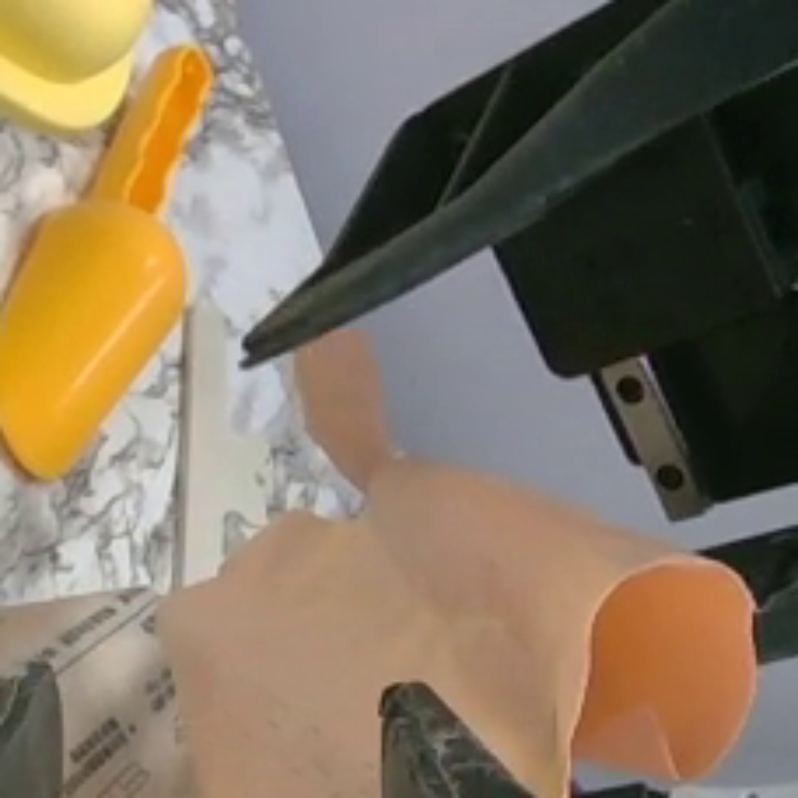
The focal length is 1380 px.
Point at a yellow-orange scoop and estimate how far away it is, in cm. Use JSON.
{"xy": [99, 288], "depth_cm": 47.8}
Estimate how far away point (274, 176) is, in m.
0.729
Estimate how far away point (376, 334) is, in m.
0.835
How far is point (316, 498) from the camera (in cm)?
69.7
